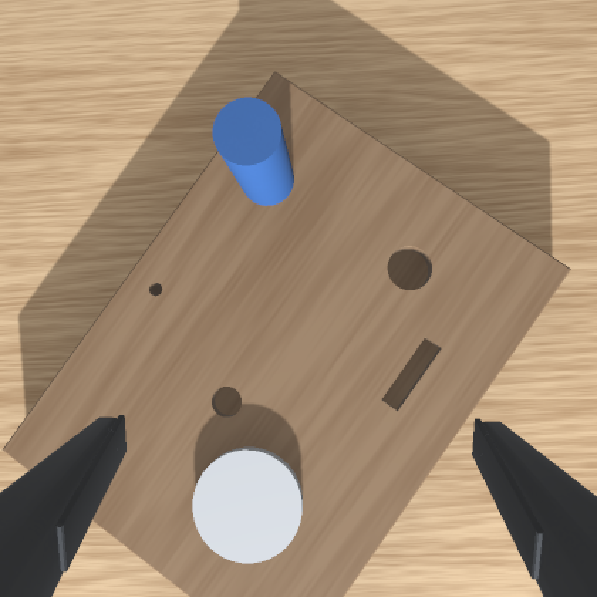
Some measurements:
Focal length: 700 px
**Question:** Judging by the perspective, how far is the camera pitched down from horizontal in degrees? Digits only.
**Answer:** 86

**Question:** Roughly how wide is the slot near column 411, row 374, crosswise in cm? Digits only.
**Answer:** 0.6

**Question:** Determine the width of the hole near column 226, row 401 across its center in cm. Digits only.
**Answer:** 1.0

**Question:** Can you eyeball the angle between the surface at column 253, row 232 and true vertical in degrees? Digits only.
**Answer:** 90

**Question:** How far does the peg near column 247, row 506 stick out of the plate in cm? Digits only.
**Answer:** 0.6

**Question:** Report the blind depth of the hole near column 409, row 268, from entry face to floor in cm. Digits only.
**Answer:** 1.0

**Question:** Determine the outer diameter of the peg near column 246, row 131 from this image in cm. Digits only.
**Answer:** 1.8

